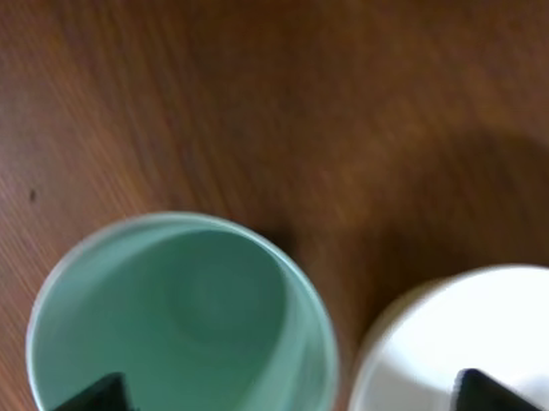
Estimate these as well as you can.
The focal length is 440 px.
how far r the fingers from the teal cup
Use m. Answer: 0.103m
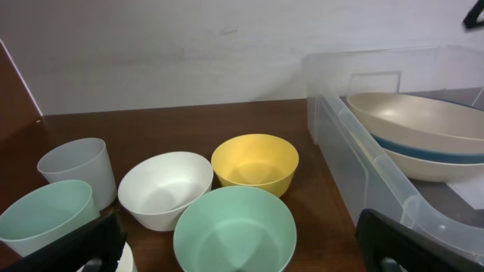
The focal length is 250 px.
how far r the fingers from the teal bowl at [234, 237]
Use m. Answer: 0.202m
